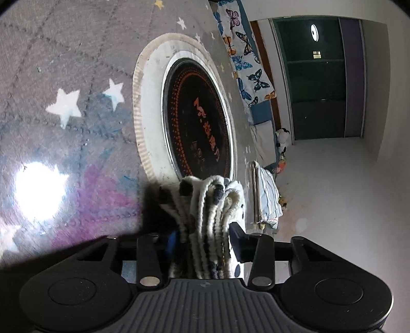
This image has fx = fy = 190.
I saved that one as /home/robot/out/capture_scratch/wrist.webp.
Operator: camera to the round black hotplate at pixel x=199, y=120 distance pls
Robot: 26.7 centimetres.
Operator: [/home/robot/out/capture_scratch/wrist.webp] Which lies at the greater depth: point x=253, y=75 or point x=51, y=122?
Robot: Point x=253, y=75.
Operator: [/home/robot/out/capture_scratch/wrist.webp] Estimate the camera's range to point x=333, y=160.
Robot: 241.0 centimetres.
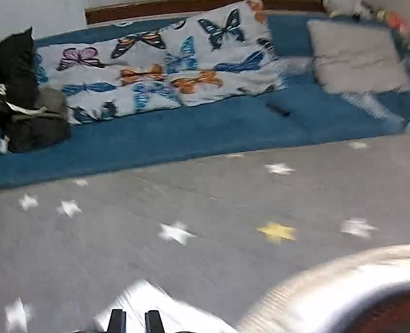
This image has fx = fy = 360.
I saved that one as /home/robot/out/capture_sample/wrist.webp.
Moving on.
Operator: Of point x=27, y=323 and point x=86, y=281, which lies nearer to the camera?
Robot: Point x=27, y=323.
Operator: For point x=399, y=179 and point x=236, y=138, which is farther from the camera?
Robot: Point x=236, y=138.
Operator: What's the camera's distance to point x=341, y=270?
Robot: 24.1 centimetres.
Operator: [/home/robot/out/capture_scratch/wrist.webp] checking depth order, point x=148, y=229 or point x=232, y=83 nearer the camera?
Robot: Point x=148, y=229.
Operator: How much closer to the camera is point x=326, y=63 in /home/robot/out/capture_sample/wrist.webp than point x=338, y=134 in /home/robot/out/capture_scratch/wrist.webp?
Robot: 86.0 centimetres.
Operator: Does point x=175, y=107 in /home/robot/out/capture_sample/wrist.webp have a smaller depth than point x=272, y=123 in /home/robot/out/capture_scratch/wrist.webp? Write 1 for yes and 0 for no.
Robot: 1
